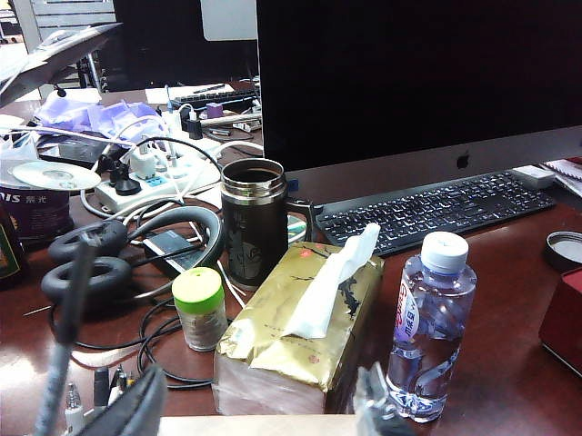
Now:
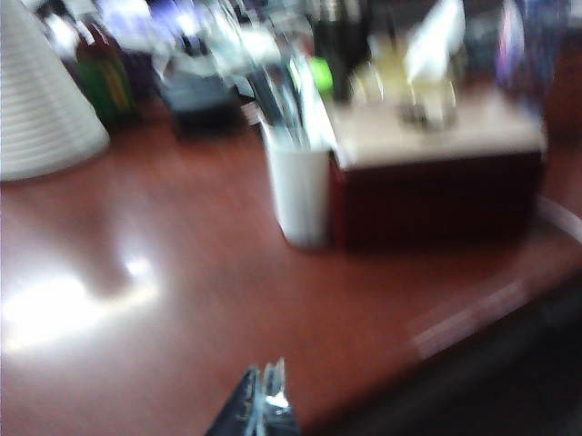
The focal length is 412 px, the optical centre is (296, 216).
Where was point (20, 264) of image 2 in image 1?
out of view
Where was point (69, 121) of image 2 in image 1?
out of view
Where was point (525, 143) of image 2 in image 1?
out of view
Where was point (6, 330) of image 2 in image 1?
out of view
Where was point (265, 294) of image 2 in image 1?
out of view
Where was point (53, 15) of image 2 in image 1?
out of view
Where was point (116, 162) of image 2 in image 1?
out of view
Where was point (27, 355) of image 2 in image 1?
out of view
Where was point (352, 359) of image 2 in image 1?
out of view
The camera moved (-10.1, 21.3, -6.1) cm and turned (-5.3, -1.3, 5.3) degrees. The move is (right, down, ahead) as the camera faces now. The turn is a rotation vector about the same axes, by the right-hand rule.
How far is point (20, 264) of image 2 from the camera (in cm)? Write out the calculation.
Same point in image 1: out of view, so can't triangulate
Depth ≈ 37.1 cm
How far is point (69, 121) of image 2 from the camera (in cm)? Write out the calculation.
Same point in image 1: out of view, so can't triangulate
Depth ≈ 52.6 cm
